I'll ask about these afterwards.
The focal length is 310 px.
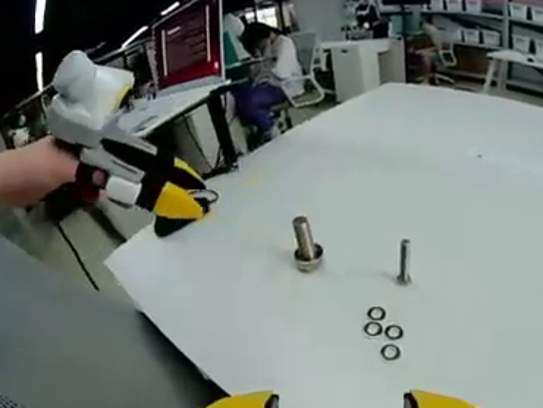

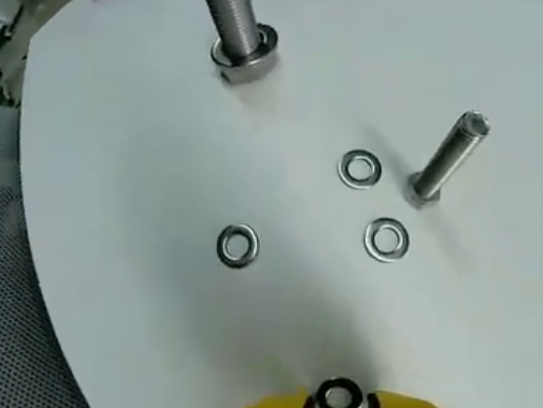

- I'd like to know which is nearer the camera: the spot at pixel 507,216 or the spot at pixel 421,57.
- The spot at pixel 507,216.
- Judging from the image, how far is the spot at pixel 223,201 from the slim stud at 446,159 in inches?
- 4 inches.
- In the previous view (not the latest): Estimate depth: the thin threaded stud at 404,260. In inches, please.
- 11 inches.
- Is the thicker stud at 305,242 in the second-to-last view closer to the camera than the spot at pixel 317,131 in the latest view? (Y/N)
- N.
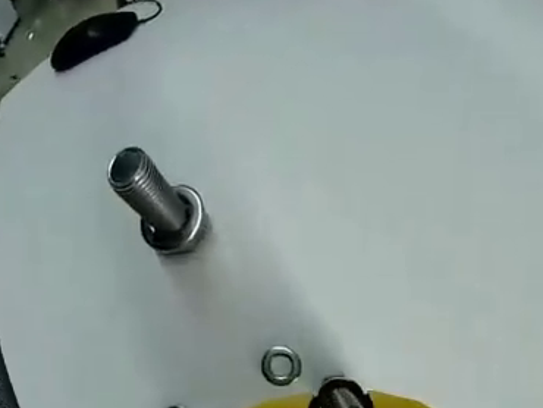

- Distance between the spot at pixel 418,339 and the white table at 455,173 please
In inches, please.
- 4 inches.
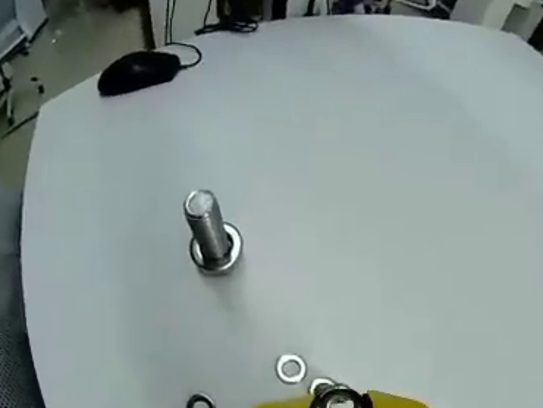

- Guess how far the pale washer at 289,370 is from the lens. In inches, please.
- 7 inches.
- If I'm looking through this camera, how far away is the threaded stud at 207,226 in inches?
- 7 inches.
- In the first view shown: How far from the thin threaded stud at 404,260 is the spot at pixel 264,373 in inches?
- 7 inches.
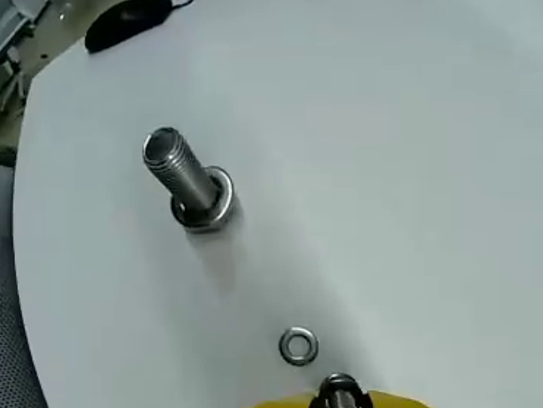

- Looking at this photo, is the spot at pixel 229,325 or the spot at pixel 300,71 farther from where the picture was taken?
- The spot at pixel 300,71.
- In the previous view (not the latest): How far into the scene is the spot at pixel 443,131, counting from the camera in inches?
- 12 inches.
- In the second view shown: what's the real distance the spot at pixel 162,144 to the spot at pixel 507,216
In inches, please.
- 7 inches.
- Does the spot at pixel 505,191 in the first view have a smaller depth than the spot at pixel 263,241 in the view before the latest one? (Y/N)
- N.
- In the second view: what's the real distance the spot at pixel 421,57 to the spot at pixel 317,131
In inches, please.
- 3 inches.
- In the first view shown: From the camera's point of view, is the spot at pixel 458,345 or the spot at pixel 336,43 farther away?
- The spot at pixel 336,43.
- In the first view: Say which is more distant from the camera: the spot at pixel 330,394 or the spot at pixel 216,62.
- The spot at pixel 216,62.
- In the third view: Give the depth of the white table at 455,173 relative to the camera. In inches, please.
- 7 inches.
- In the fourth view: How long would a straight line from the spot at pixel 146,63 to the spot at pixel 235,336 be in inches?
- 13 inches.
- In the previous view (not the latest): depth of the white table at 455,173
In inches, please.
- 10 inches.
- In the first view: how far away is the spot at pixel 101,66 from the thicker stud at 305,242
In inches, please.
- 11 inches.
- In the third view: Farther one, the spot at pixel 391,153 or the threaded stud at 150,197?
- The spot at pixel 391,153.
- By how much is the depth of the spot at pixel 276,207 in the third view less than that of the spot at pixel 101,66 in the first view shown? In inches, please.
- 2 inches.
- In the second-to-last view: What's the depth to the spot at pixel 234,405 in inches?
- 6 inches.
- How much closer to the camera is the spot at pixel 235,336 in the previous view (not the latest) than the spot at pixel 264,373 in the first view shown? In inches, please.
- 3 inches.
